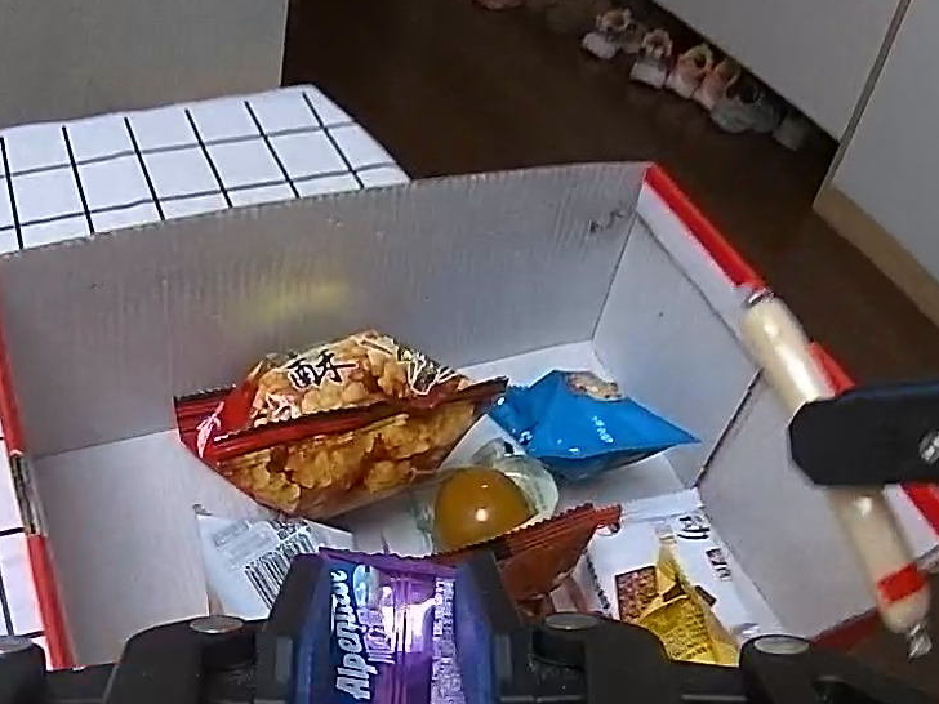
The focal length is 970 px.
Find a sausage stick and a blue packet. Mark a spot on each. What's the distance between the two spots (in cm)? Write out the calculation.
Sausage stick: at (782, 352), depth ≈ 20.0 cm
Blue packet: at (582, 422), depth ≈ 37.0 cm
Offset across the image ≈ 3.0 cm
Depth offset = 37.0 − 20.0 = 17.0 cm
Straight-line distance = √(offset across the image² + depth offset²) = √(3.0² + 17.0²) = 17.3 cm
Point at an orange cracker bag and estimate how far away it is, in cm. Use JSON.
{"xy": [345, 428], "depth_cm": 32.7}
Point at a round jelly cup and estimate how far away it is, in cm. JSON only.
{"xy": [477, 506], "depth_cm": 35.6}
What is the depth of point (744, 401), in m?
0.370
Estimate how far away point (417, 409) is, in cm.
33.4
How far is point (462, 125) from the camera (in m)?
2.028
